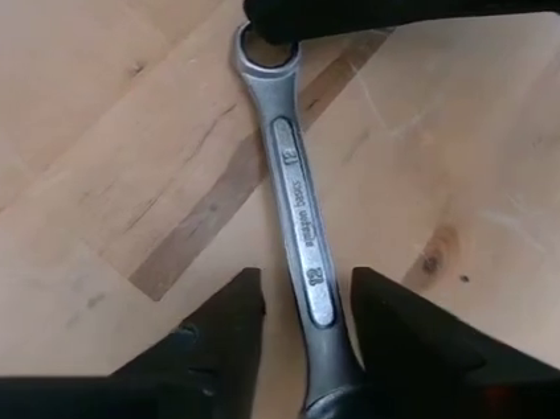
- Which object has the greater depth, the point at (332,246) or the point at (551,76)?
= point at (551,76)
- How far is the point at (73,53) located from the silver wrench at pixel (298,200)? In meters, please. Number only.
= 0.064
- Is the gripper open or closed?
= The gripper is open, with a gap between its two black fingers.
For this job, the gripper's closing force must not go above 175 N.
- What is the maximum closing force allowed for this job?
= The maximum closing force allowed is 175 N.
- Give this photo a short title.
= Metal wrench on a wooden surface
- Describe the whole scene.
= A silver-grey metal wrench marked with the number 12 and "amazon basics" lies on a light wooden surface with darker patches and knots. Two black gripper fingers reach in from the bottom, one on each side of the wrench. Another dark object crosses the top edge and partly covers the ring end.
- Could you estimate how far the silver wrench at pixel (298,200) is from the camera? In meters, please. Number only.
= 0.091
